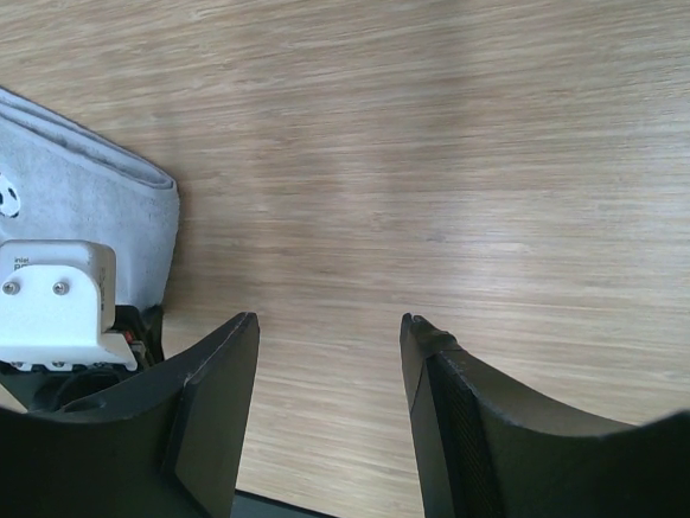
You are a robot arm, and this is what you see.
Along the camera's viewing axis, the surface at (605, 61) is twenty centimetres out.
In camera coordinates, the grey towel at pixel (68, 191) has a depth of thirty-three centimetres.
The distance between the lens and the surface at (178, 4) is twenty-six centimetres.
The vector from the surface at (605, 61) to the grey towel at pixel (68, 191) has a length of thirty-four centimetres.
